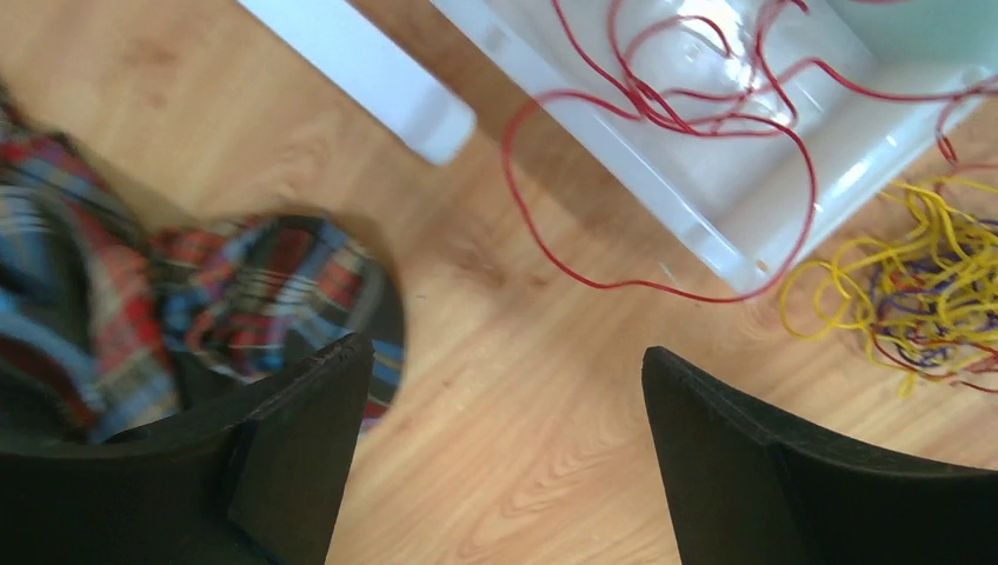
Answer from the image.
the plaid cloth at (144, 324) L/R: Left
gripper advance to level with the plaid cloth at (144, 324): 4.1cm
